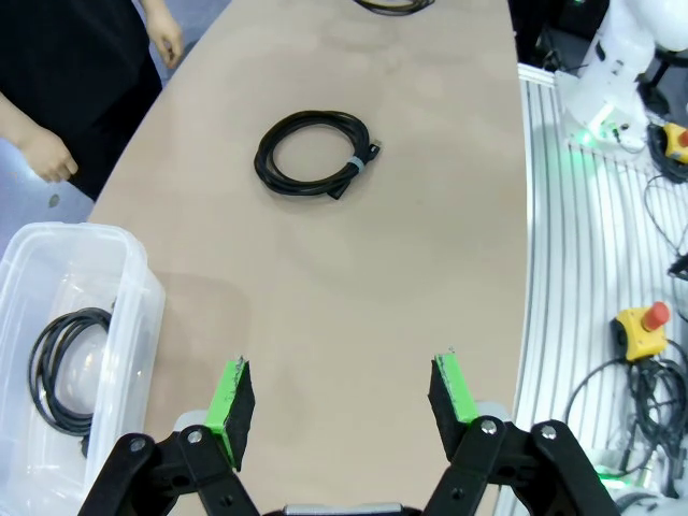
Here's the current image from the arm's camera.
- Tell me the distance from the camera to point x=445, y=102. [centimeters] A rough figure will do. Return JSON.
- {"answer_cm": 54}
- Could you estimate how far point x=624, y=327 is from the camera in centimeters? A rough figure will do. Return JSON.
- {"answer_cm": 50}
- Find the real distance, not the image one, between point x=458, y=39 and point x=667, y=202. [centimeters] A rough figure will do. Return JSON.
- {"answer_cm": 57}
- closest to cam between point x=506, y=247 and point x=667, y=202? Return JSON.
- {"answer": "point x=506, y=247"}
- How much farther away does point x=544, y=49 sit than point x=458, y=39 in centimeters? A rough figure will do. Return JSON.
- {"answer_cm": 128}
- distance camera point x=275, y=469
[centimeters] A rough figure will do. Return JSON.
- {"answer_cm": 35}
